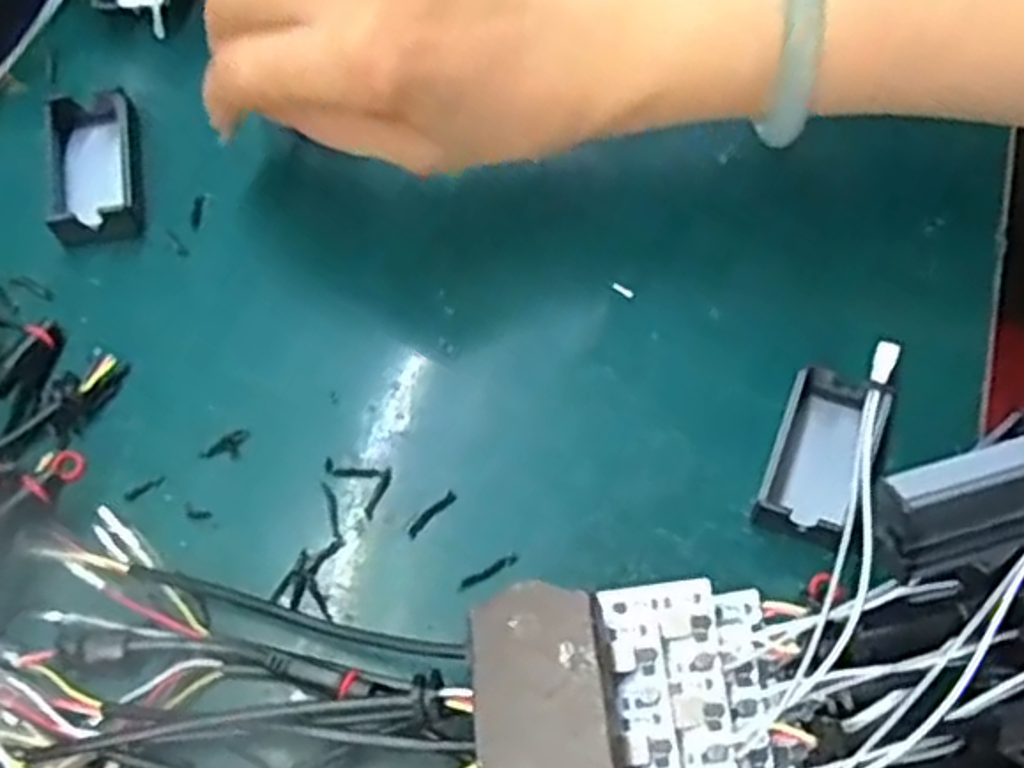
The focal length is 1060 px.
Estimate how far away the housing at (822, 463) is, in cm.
32.8
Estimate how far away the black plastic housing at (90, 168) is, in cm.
37.5
